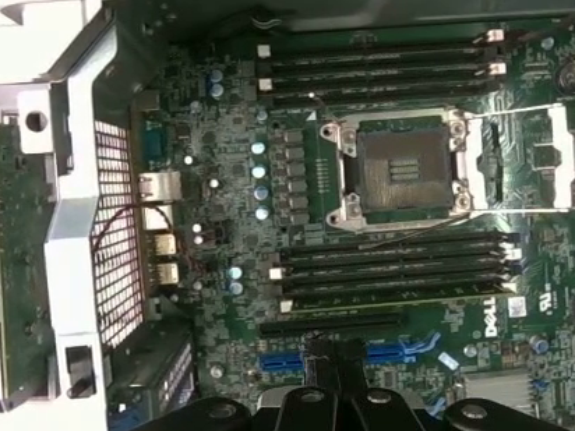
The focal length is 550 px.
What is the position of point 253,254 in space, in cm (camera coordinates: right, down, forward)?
(-2.2, 2.5, 35.4)

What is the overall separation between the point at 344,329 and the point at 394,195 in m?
0.091

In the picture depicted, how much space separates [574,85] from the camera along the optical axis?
13.41 inches

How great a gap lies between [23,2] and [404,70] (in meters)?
0.223

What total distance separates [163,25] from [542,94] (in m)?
0.237

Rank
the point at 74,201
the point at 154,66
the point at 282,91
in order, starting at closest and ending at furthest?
the point at 74,201, the point at 154,66, the point at 282,91

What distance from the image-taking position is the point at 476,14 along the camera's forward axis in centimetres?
32.6

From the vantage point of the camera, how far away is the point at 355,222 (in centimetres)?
34.9

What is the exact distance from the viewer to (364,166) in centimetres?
34.7

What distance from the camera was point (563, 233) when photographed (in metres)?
0.351

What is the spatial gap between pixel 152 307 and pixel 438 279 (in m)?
0.178

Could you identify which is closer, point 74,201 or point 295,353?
point 74,201

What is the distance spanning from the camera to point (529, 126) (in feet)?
1.135

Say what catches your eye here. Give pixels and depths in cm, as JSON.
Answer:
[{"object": "gpu", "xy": [20, 258], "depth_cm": 31.0}]

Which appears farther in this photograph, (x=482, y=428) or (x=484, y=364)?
(x=484, y=364)

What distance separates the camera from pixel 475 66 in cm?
34.0

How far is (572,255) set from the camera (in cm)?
35.2

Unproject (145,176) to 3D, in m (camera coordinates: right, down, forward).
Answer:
(-0.082, -0.023, 0.323)
